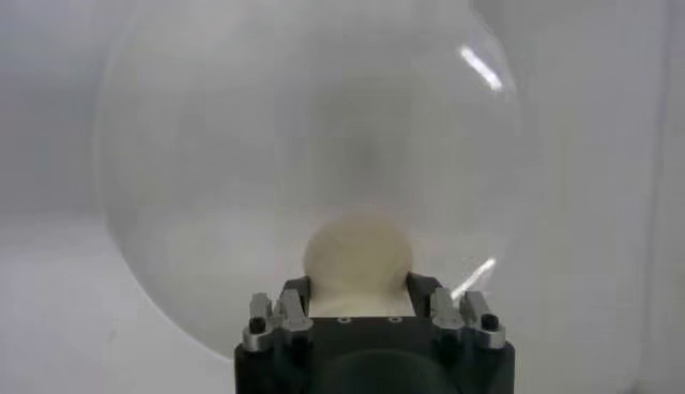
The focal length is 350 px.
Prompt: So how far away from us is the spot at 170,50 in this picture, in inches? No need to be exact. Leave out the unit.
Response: 9

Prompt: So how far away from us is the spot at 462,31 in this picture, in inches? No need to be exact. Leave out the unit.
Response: 10

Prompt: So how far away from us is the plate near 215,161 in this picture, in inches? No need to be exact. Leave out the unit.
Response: 10

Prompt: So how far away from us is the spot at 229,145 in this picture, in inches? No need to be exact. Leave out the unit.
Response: 10

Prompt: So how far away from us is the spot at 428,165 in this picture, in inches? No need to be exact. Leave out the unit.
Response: 11

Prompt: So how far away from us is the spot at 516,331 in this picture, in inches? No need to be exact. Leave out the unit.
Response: 13

